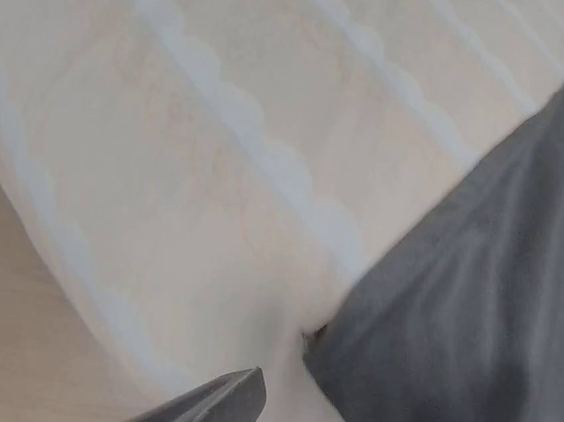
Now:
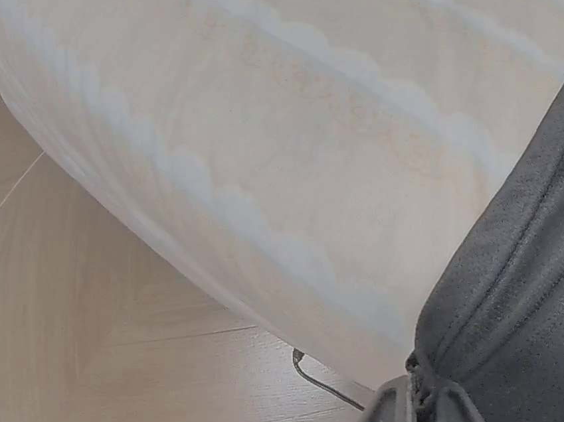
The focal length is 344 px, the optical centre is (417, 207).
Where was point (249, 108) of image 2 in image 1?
[110, 134]
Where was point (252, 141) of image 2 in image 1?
[102, 176]
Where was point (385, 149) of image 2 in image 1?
[235, 222]
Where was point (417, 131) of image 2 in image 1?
[277, 208]
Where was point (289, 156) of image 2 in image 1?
[133, 205]
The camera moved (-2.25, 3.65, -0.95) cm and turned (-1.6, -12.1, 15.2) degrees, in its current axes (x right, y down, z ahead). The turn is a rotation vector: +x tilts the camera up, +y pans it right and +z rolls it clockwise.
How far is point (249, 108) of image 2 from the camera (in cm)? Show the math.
In image 1: (110, 134)
Lens distortion: too large to triangulate
Estimated depth ≈ 12.3 cm
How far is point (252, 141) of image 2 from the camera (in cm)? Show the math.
In image 1: (102, 176)
Lens distortion: too large to triangulate
Estimated depth ≈ 11.9 cm
